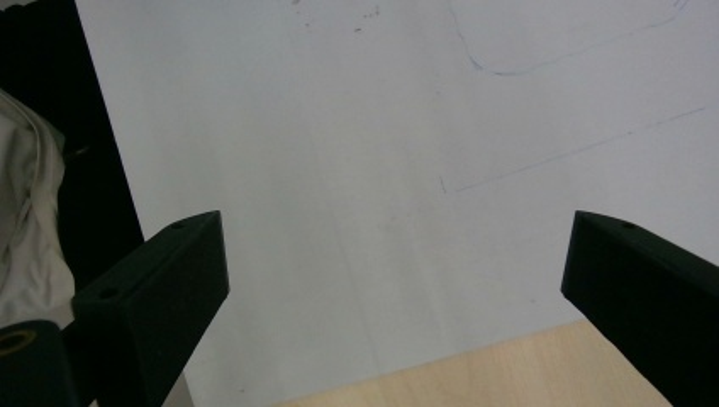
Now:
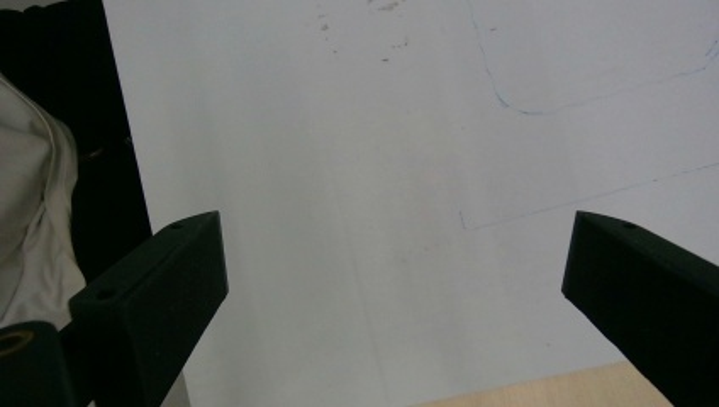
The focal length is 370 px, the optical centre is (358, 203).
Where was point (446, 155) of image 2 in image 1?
[424, 120]
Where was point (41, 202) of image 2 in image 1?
[26, 200]
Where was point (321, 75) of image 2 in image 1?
[295, 48]
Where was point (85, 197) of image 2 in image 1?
[71, 195]
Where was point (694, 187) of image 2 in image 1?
[669, 137]
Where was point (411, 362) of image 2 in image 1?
[400, 327]
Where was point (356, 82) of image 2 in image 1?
[331, 53]
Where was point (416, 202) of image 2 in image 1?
[396, 169]
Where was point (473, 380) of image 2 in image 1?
[463, 341]
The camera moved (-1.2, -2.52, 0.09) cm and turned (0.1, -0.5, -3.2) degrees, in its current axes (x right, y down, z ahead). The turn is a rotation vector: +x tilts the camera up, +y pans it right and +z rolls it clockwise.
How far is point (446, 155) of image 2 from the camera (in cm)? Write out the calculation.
Match in image 1: (424, 120)
Lens distortion: small
With the camera's turn undone = (424, 120) rotated by (-0.1, 0.5, 3.2) degrees = (432, 124)
Parallax in y = 124 - 155 = -31 px
Pixels from centre = 124 - 203 = -79 px
Depth = (focal length × move down - pixels from centre × move ahead) / parallax = (370 × (-2.52) - (-79) × 0.09) / (-31) = (-932.4 - (-7.11)) / (-31) = -925.29 / (-31) = 29.8 cm
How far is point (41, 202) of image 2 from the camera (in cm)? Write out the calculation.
Match in image 1: (26, 200)
Lens distortion: small
With the camera's turn undone = (26, 200) rotated by (-0.1, 0.5, 3.2) degrees = (32, 182)
Parallax in y = 182 - 202 = -20 px
Pixels from centre = 182 - 203 = -21 px
Depth = (focal length × move down - pixels from centre × move ahead) / parallax = (370 × (-2.52) - (-21) × 0.09) / (-20) = (-932.4 - (-1.89)) / (-20) = -930.51 / (-20) = 46.5 cm
